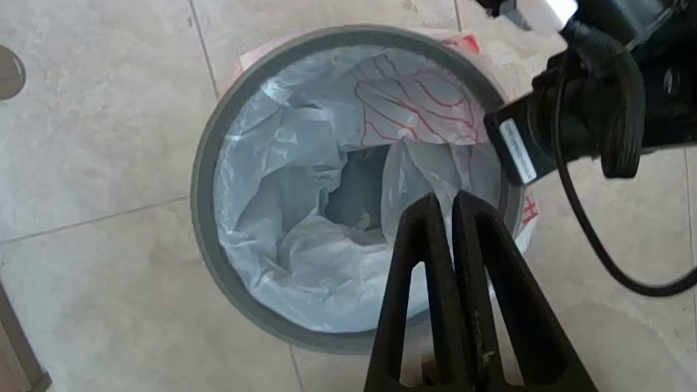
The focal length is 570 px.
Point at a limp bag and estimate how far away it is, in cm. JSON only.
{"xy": [354, 135], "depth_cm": 54.7}
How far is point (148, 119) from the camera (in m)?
0.666
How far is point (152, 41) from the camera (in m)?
0.647
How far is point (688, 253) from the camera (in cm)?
85.5
